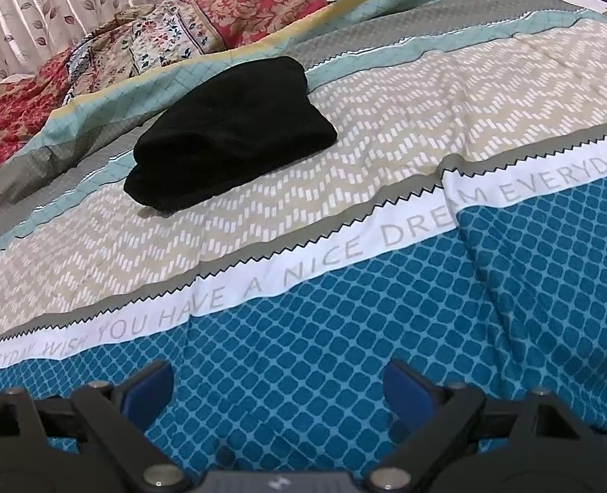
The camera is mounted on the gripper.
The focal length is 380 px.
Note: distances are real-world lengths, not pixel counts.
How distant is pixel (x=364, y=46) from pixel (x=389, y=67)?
9.1 cm
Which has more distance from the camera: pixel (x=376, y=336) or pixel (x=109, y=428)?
Pixel (x=376, y=336)
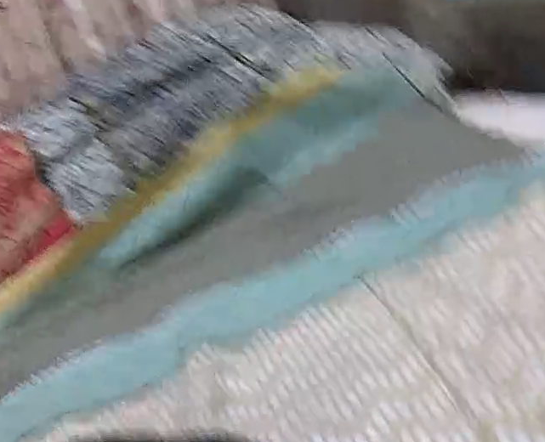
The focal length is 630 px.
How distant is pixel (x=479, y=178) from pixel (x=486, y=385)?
26.7 cm
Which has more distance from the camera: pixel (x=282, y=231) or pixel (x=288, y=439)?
Pixel (x=282, y=231)
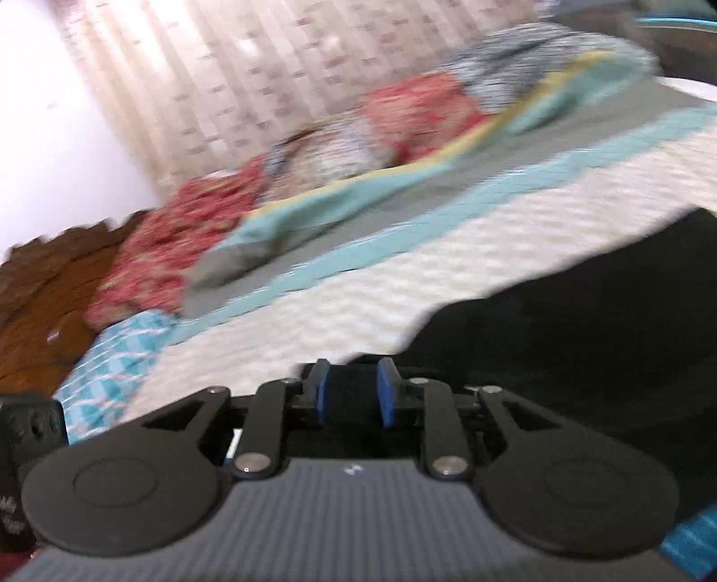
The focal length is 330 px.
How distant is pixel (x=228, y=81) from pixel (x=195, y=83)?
15.2 cm
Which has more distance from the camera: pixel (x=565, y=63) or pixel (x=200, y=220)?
Pixel (x=200, y=220)
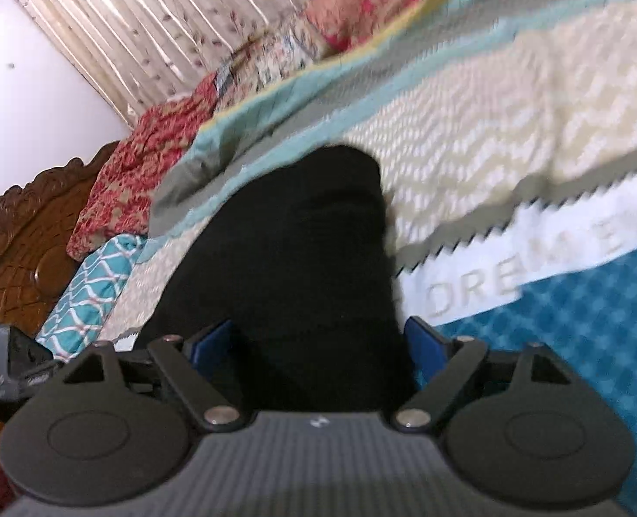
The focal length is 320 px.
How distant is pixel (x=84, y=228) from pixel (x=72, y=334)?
39.7 cm
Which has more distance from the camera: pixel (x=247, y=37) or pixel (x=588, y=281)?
Pixel (x=247, y=37)
